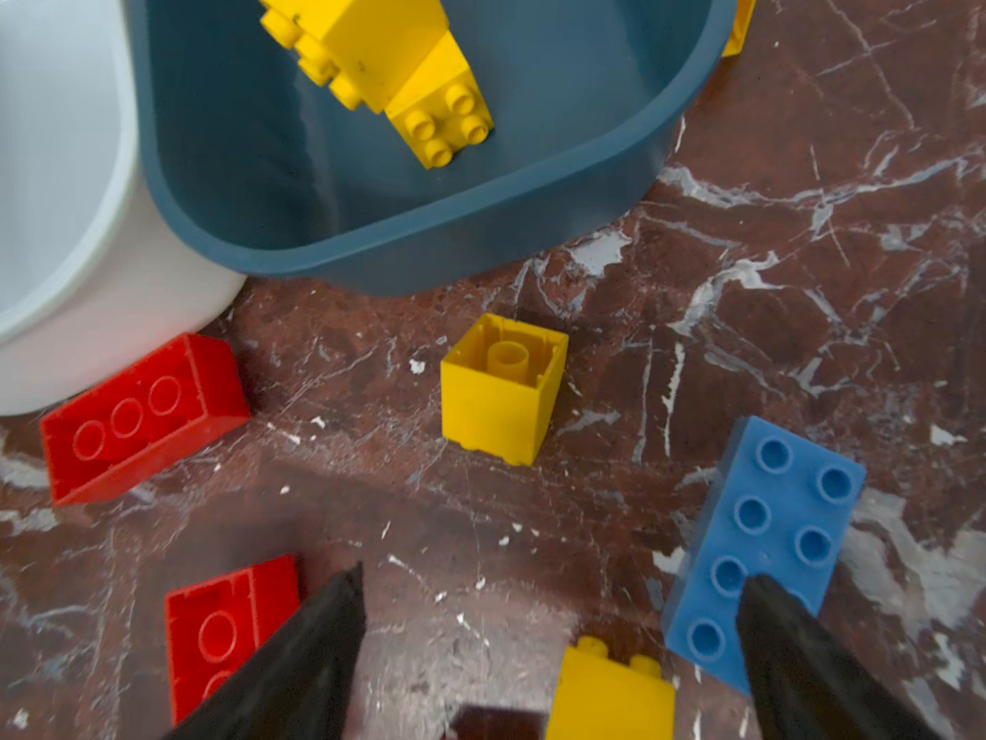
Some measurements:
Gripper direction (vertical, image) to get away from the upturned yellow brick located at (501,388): down.
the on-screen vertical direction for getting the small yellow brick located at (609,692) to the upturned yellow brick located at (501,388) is up
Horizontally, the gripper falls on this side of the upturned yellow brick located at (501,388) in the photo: right
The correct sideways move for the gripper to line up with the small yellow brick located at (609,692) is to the right.
